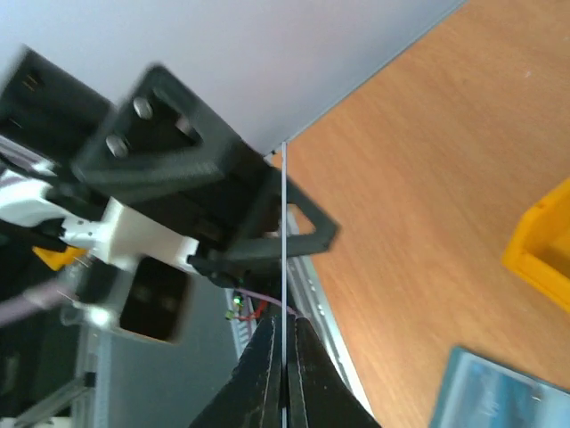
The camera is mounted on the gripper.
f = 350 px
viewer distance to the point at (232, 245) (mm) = 214
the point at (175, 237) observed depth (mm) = 216
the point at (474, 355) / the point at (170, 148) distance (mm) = 363
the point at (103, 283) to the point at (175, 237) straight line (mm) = 51
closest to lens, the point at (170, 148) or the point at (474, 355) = point at (170, 148)
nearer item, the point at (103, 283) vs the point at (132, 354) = point at (103, 283)
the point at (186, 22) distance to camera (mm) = 553
